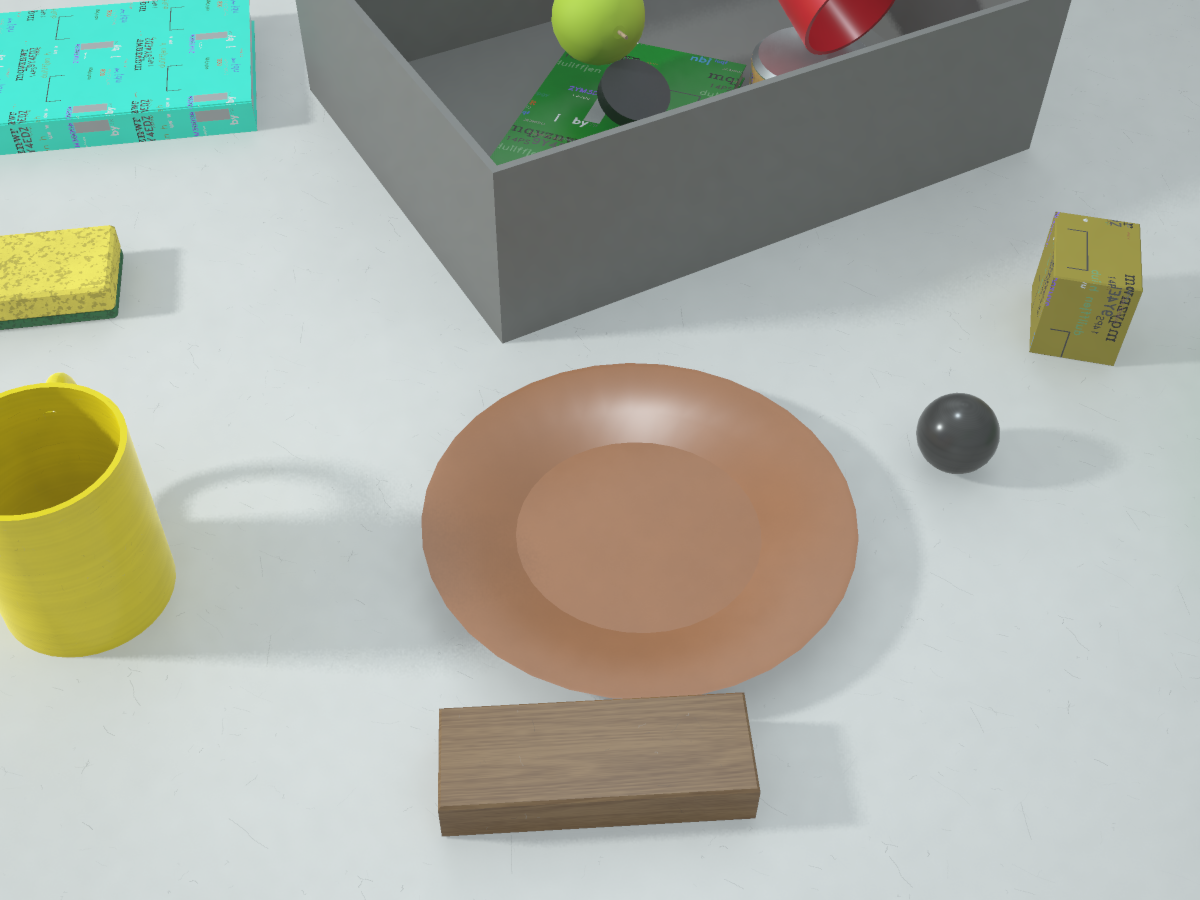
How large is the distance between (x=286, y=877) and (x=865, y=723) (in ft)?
0.87

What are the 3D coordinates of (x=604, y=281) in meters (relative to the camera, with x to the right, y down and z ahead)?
(0.003, -0.099, 0.813)

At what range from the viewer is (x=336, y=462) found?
740 mm

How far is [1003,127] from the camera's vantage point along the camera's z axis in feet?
2.98

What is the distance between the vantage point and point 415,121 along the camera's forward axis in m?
0.80

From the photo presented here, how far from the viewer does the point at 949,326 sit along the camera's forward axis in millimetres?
818

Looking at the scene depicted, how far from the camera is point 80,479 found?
26.78 inches

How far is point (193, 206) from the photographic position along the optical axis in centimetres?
88.8

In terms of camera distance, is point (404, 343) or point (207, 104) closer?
point (404, 343)

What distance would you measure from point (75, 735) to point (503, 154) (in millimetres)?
460

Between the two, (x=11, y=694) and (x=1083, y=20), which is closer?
(x=11, y=694)

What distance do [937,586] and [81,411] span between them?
0.42m

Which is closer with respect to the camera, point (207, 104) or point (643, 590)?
point (643, 590)

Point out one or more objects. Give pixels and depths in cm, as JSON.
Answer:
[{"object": "mug", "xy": [84, 543], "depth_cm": 60.4}, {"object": "cap", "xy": [632, 91], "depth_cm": 92.0}]

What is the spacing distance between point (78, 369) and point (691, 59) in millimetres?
473

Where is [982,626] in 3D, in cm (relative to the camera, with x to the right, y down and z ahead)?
(18.5, 8.6, 67.2)

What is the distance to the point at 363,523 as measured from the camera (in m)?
0.71

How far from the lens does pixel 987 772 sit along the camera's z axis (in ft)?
2.03
